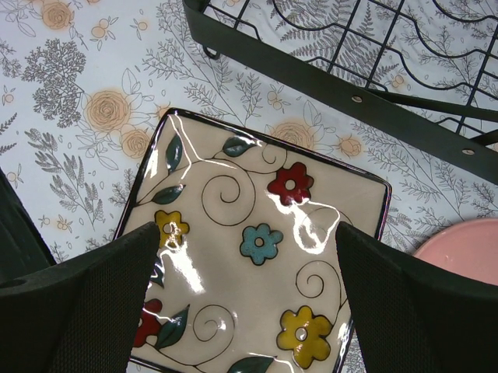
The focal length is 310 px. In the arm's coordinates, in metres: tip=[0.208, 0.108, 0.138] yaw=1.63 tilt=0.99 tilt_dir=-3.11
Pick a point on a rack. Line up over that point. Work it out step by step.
Rack: pixel (352, 88)
Spot straight below the gripper: (242, 227)
Error right in the picture ≈ 0.079 m
Error up in the picture ≈ 0.100 m
Picture right, in the arm's axes = (cos(yaw), sin(yaw)) = (cos(1.63), sin(1.63)) = (-0.059, 0.998)
Picture up, in the arm's axes = (-sin(yaw), cos(yaw)) = (-0.998, -0.059)
Move = error right × picture right + error up × picture up = 0.079 × (-0.059, 0.998) + 0.100 × (-0.998, -0.059) = (-0.104, 0.073) m
Goal = tip + move = (0.208, 0.108) + (-0.104, 0.073) = (0.104, 0.181) m
Distance to move = √((-0.104)² + 0.073²) = 0.127 m
Lined up before the move (within 0.02 m)? 0.127 ≥ 0.02, so no
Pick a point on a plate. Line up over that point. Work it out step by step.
Plate: pixel (246, 294)
Spot straight below the gripper: (242, 227)
Error right in the picture ≈ 0.004 m
Error up in the picture ≈ -0.057 m
Picture right, in the arm's axes = (cos(yaw), sin(yaw)) = (cos(1.63), sin(1.63)) = (-0.059, 0.998)
Picture up, in the arm's axes = (-sin(yaw), cos(yaw)) = (-0.998, -0.059)
Move = error right × picture right + error up × picture up = 0.004 × (-0.059, 0.998) + (-0.057) × (-0.998, -0.059) = (0.057, 0.007) m
Goal = tip + move = (0.208, 0.108) + (0.057, 0.007) = (0.265, 0.115) m
Distance to move = √(0.057² + 0.007²) = 0.057 m
Lined up before the move (within 0.02 m)? 0.057 ≥ 0.02, so no
